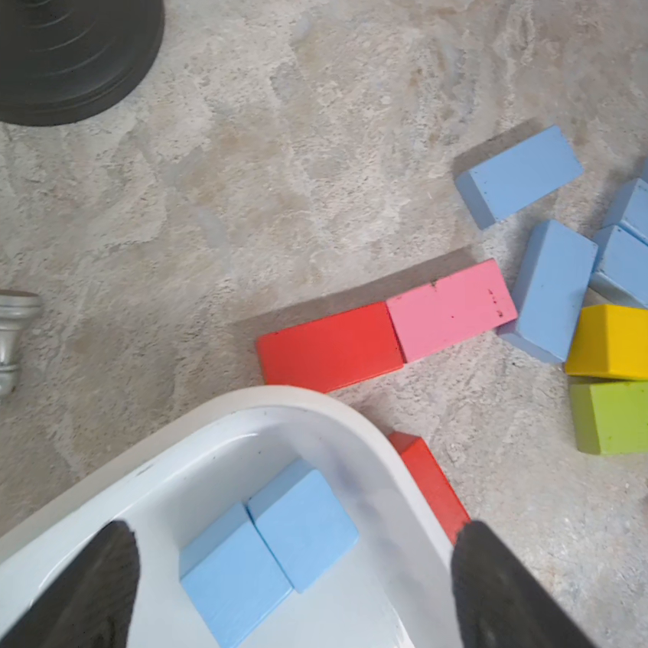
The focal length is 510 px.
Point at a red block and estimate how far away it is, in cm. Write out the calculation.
Location: (337, 351)
Edges: (262, 373), (394, 334)
Apparent span = sqrt((394 - 262)^2 + (373 - 334)^2) = 138 px
Actual span: about 5.9 cm
Depth = focal length * actual span / apparent span = 510 * 5.9 / 138 = 21.8 cm
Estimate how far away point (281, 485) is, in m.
0.191
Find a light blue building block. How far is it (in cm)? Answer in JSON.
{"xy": [235, 581], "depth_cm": 17.6}
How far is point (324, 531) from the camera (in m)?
0.184
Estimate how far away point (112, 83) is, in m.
0.229
